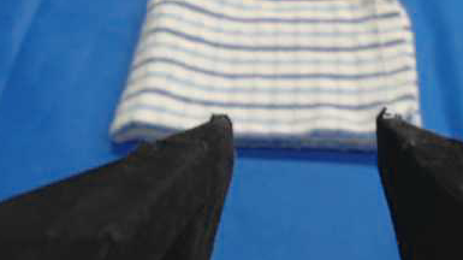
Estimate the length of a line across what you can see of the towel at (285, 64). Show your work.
True size ≈ 17.7 cm
Edge pixels: (132, 60), (415, 69)
Size in the image = √((415 - 132)² + (69 - 60)²) = 283 px
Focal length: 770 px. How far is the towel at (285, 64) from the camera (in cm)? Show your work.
Distance = focal length · true size / size in the image = 770 · 17.7 / 283 = 48.2 cm
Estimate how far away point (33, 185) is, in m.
0.425
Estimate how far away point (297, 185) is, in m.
0.429
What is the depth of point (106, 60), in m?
0.502
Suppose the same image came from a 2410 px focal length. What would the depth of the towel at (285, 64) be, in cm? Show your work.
Distance = focal length · true size / size in the image = 2410 · 17.7 / 283 = 150.7 cm
